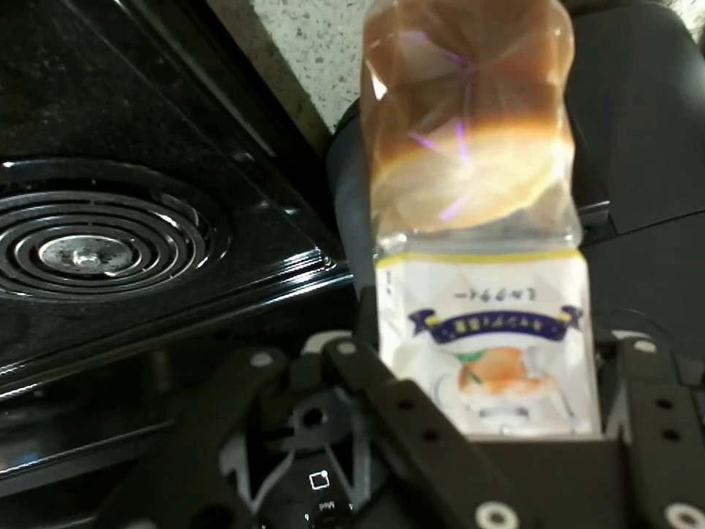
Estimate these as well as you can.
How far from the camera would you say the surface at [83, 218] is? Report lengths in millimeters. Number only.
313
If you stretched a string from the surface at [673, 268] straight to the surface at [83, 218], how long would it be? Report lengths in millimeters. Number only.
311
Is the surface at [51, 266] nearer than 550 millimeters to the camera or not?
yes
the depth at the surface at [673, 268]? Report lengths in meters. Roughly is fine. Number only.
0.25
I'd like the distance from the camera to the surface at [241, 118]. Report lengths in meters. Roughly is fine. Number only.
0.29
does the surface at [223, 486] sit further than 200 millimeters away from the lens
no
